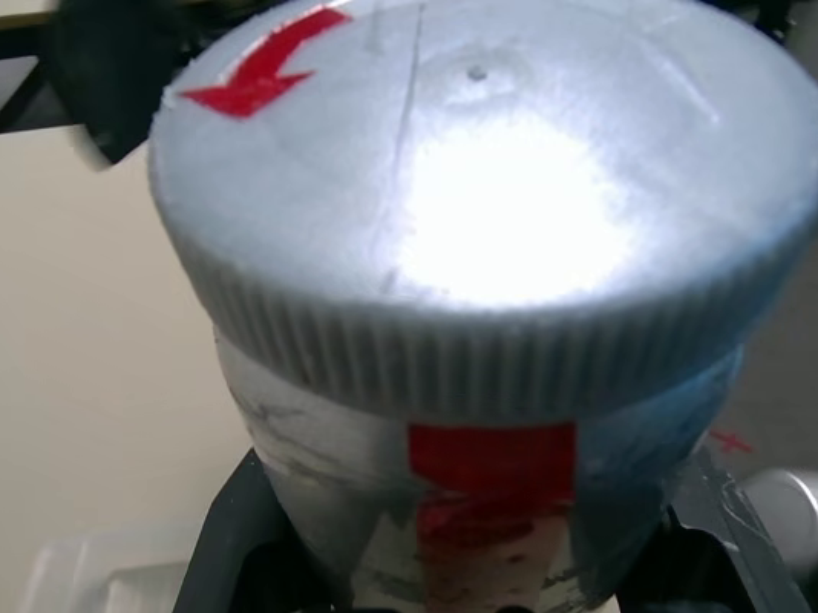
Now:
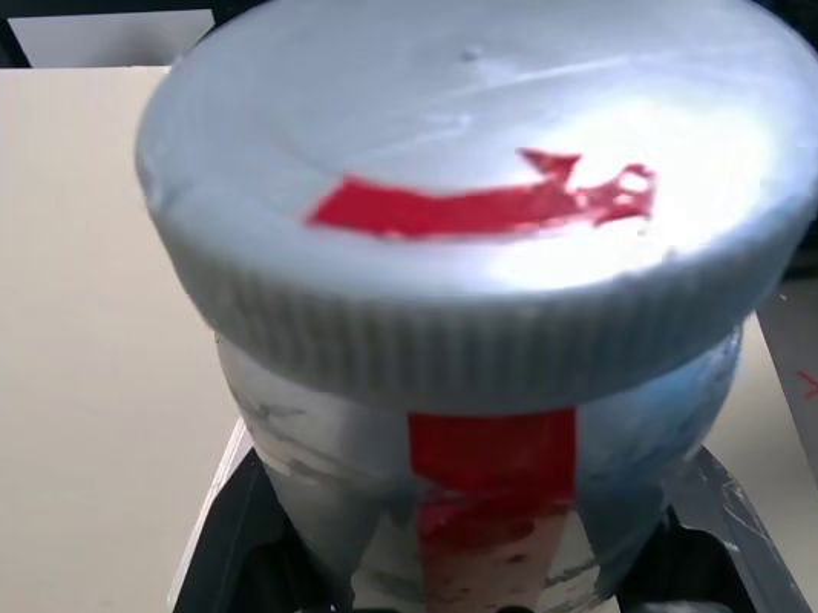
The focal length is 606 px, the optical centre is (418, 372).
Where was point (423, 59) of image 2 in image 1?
moved
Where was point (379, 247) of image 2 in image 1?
moved
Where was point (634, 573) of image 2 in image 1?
on the gripper
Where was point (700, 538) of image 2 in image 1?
on the gripper
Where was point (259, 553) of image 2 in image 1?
on the gripper
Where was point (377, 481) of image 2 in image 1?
on the gripper
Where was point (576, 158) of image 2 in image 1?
moved
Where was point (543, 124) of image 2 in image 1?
moved
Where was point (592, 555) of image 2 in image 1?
on the gripper
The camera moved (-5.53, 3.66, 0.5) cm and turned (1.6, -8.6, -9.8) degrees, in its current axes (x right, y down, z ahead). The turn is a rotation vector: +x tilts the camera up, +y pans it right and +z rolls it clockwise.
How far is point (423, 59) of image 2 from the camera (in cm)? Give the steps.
Match in image 1: it moved, so can't triangulate
Depth by eye ~ 6.0 cm
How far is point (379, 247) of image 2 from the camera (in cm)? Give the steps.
Match in image 1: it moved, so can't triangulate
Depth by eye ~ 4.7 cm
